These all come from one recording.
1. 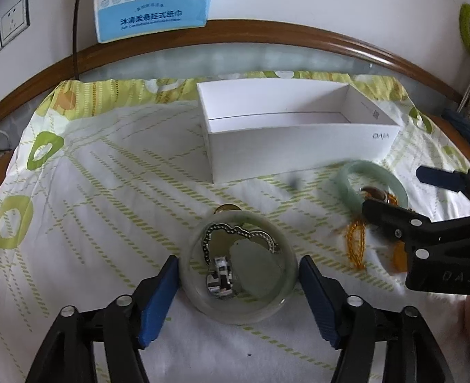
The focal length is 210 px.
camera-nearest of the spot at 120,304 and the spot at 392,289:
spot at 120,304
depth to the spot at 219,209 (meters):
0.14
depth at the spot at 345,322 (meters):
0.06
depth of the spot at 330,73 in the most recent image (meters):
0.32
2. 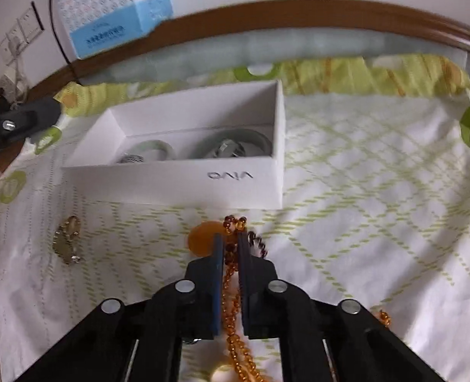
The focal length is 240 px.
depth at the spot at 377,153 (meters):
0.16
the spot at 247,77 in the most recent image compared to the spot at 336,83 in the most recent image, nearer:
spot at 336,83 in the most recent image
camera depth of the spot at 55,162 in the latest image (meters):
0.27
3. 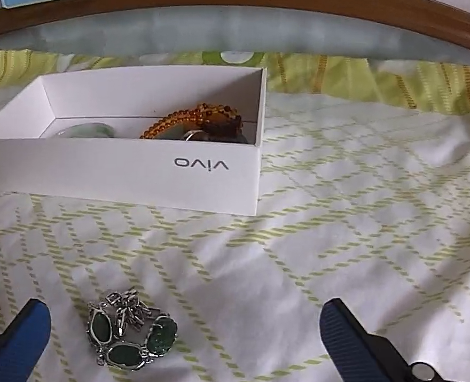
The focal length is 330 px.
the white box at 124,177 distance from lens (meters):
0.17
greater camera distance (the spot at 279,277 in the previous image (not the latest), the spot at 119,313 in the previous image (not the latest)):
spot at 279,277 in the previous image (not the latest)
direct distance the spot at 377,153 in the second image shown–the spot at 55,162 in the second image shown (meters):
0.39
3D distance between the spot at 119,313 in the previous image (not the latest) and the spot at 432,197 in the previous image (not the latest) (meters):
0.19
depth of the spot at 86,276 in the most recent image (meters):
0.14
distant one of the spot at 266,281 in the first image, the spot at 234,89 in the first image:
spot at 234,89 in the first image
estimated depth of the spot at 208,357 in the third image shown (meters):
0.12
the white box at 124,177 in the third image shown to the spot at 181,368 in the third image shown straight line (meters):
0.10
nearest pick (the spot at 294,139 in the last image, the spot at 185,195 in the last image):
spot at 185,195 in the last image
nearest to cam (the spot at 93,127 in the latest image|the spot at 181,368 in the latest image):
spot at 181,368 in the latest image
